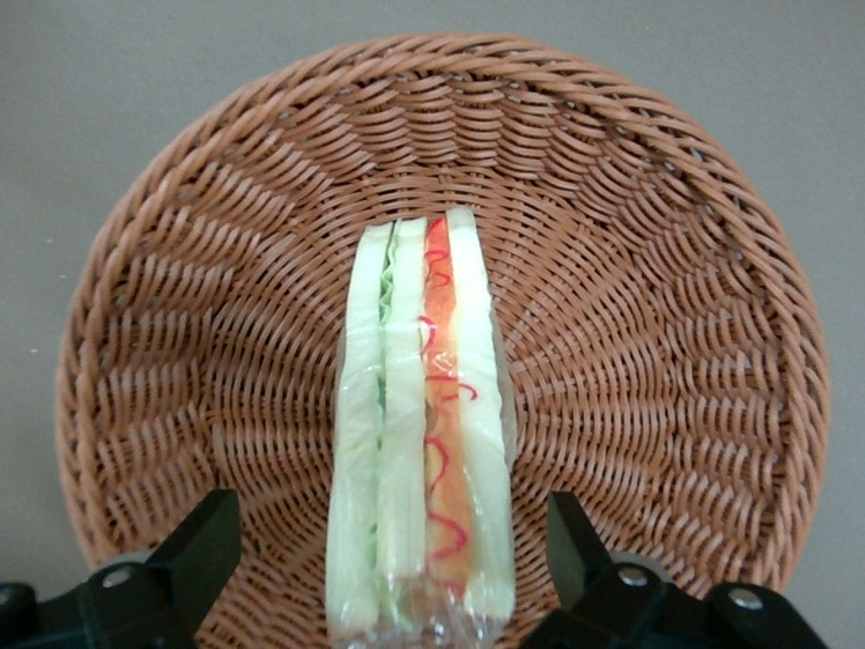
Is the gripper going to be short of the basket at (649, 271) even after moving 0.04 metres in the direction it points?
Yes
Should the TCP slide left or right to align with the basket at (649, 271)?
Right
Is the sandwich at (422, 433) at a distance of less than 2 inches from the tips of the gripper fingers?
Yes
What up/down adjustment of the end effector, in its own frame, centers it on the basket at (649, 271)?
Up 0.067 metres
